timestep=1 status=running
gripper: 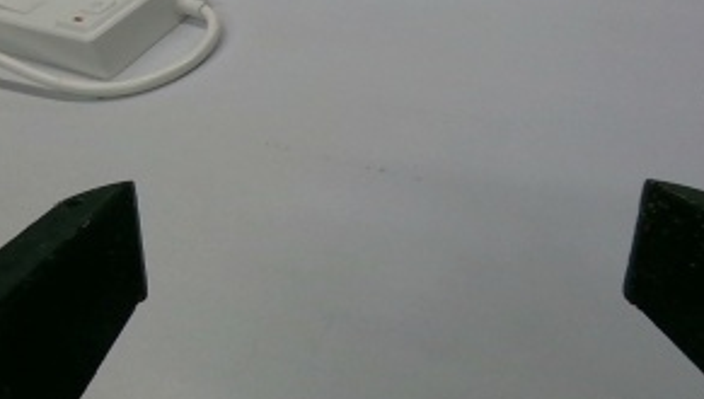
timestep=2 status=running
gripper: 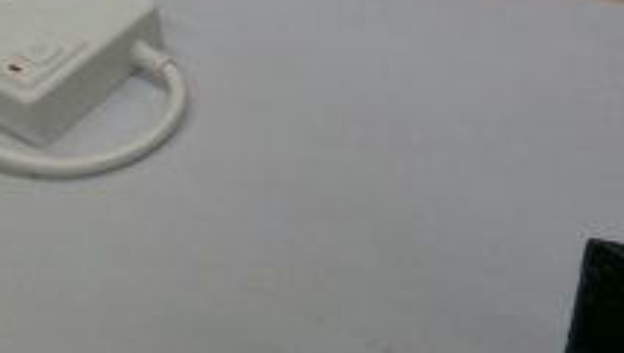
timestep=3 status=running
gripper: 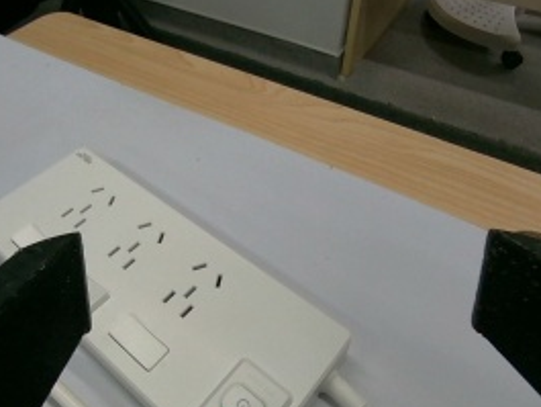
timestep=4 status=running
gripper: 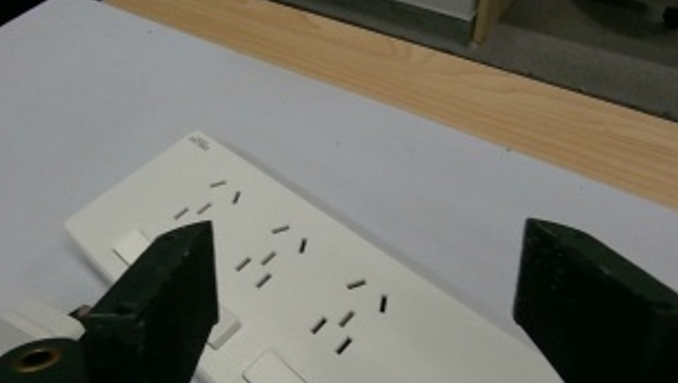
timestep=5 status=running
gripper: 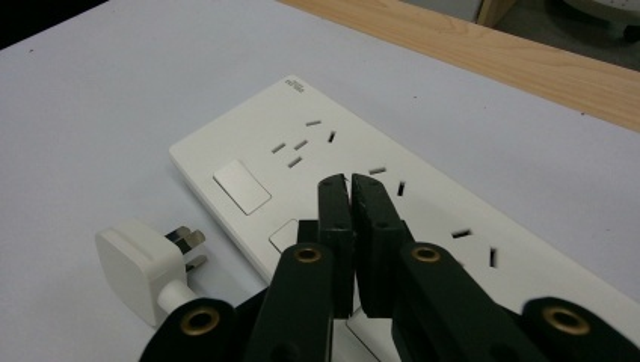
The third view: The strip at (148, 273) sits 231 mm from the camera.
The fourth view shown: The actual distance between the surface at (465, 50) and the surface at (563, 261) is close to 1415 mm.
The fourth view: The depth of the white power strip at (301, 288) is 195 mm.
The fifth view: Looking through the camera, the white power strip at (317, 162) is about 154 mm away.
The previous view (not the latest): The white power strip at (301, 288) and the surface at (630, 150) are 229 mm apart.
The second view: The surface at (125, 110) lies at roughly 278 mm from the camera.
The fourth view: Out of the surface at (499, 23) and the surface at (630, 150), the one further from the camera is the surface at (499, 23).
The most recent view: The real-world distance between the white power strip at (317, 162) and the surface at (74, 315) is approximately 128 mm.
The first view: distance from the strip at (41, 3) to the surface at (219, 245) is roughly 205 mm
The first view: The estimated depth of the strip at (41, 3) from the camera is 285 mm.
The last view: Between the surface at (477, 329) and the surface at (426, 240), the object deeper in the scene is the surface at (426, 240).
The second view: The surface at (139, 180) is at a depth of 250 mm.
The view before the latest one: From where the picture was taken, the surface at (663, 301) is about 68 mm away.
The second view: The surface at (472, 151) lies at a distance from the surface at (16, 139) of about 192 mm.
